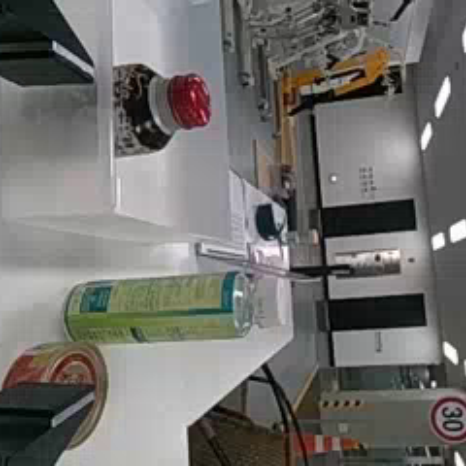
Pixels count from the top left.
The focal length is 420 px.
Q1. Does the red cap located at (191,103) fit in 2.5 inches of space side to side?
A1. Yep

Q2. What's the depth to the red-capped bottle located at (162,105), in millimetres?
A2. 300 millimetres.

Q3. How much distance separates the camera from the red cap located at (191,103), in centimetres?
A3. Its depth is about 30.3 centimetres.

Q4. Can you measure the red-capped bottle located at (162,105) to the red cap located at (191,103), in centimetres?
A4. Straight line: 2.0 centimetres.

